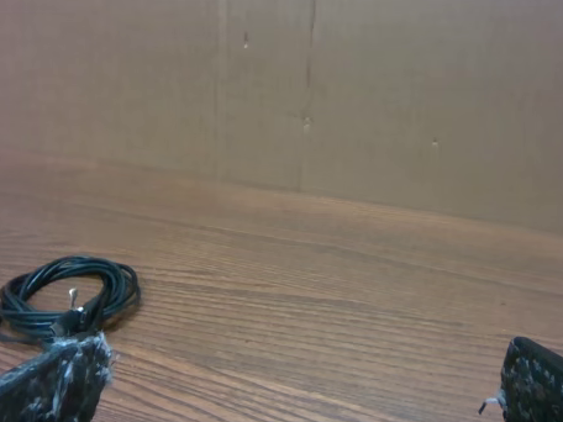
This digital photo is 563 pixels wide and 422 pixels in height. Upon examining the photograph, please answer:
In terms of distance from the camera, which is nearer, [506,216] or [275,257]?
[275,257]

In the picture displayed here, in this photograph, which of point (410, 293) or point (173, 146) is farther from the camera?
point (173, 146)

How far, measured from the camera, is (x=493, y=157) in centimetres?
54.9

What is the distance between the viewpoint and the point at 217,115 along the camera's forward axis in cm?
64.9

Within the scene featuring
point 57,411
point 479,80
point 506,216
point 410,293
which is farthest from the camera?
point 506,216

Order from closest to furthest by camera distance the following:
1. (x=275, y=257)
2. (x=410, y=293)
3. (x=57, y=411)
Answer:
1. (x=57, y=411)
2. (x=410, y=293)
3. (x=275, y=257)

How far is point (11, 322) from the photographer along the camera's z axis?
0.350 meters

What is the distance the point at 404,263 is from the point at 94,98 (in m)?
0.579

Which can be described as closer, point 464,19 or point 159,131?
point 464,19

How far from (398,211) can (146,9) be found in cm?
49.3

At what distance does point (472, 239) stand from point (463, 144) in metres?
0.137

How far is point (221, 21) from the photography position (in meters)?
0.592

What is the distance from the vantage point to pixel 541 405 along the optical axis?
3.02 inches

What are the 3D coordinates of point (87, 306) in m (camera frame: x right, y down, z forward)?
(-0.165, 0.081, 0.352)

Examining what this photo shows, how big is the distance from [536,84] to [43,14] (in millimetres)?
757

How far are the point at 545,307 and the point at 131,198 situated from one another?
0.558 metres

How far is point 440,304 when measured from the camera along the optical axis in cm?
40.5

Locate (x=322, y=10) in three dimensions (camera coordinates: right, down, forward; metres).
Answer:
(0.058, -0.276, 0.545)

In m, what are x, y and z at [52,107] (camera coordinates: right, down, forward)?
(-0.405, -0.183, 0.736)

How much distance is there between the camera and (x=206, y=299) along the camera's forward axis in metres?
0.406

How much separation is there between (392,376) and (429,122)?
1.226 ft

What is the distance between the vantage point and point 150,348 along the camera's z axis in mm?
345

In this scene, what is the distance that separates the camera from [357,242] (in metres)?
0.515
